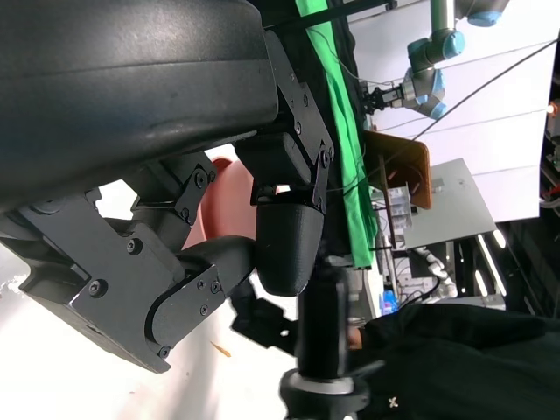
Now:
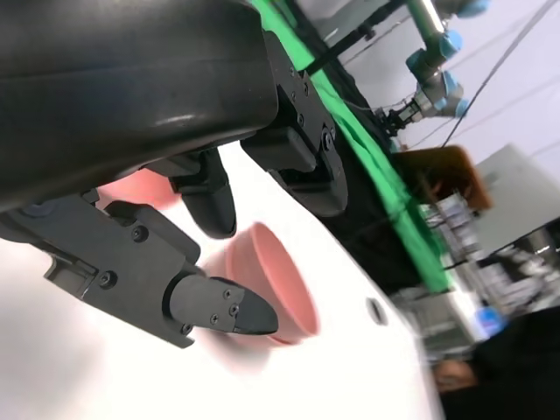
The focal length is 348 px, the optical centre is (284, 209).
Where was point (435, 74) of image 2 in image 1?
[429, 69]
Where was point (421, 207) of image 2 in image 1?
[369, 188]
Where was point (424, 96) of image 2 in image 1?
[411, 86]
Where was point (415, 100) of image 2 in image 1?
[402, 86]
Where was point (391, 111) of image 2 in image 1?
[376, 89]
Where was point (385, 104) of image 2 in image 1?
[372, 79]
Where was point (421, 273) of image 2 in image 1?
[352, 246]
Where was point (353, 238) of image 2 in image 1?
hidden
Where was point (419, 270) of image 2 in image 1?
[352, 244]
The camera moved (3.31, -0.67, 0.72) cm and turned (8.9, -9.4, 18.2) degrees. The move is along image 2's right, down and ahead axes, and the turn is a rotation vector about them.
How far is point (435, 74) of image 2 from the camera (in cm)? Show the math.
Same point in image 1: (429, 69)
Lens distortion: small
With the camera's turn undone = (429, 69) rotated by (-8.9, 9.4, -18.2) degrees = (444, 73)
Shift in x = 444 - 435 = 9 px, too small to triangulate
Depth ~ 128.7 cm
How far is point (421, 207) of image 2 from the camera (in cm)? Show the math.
Same point in image 1: (369, 188)
Lens distortion: small
With the camera's turn undone = (369, 188) rotated by (-8.9, 9.4, -18.2) degrees = (428, 205)
Shift in x = 428 - 421 = 7 px, too small to triangulate
Depth ~ 122.4 cm
